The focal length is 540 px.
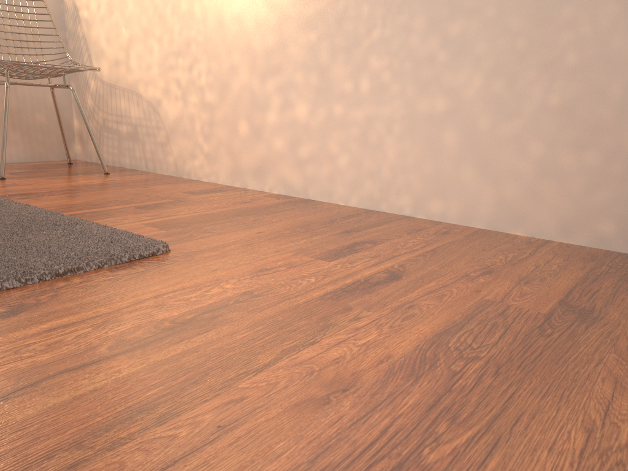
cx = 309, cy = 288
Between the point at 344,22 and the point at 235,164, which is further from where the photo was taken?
the point at 235,164

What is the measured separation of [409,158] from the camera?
187cm

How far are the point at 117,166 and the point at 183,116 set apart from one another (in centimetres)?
59

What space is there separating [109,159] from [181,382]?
2480 millimetres

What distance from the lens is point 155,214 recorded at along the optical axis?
5.66ft

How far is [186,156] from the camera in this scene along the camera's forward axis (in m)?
2.52

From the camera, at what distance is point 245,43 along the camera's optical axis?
2.17 m

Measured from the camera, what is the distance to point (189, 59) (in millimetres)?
2375

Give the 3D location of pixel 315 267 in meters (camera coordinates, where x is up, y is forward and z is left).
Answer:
(0.05, 1.25, -0.01)

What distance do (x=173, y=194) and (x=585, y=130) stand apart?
143 cm

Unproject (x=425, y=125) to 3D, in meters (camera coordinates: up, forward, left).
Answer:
(0.54, 1.81, -0.39)

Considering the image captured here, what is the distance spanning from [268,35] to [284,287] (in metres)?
1.40

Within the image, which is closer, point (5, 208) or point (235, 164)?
point (5, 208)

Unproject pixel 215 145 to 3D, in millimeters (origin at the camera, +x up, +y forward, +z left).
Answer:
(634, 2399, 418)

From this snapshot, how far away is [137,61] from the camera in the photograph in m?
2.57

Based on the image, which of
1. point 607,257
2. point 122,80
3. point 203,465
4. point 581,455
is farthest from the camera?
point 122,80

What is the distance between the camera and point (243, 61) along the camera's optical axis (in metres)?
2.20

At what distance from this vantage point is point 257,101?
220cm

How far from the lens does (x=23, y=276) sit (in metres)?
1.04

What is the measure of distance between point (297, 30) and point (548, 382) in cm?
171

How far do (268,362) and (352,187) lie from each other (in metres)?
1.36

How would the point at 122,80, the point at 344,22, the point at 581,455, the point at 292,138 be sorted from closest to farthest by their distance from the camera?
the point at 581,455, the point at 344,22, the point at 292,138, the point at 122,80
